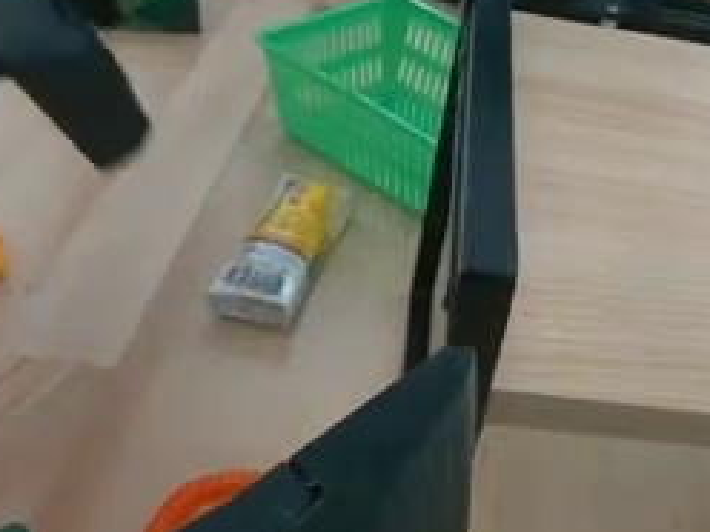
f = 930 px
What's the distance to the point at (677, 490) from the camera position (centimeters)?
35.7 cm.
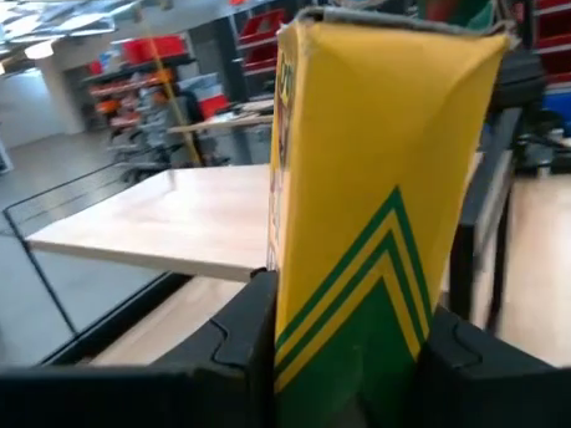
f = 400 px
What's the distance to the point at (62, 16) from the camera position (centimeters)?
417.7 cm.
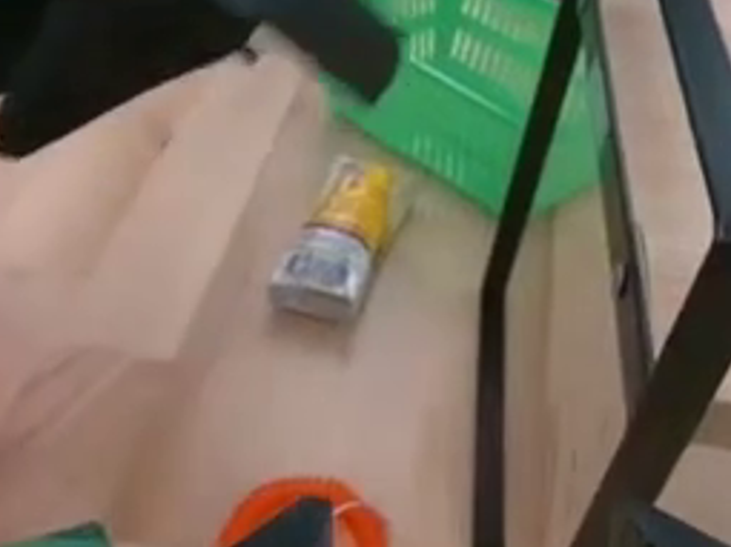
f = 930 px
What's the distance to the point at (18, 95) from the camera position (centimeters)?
27.4 cm.
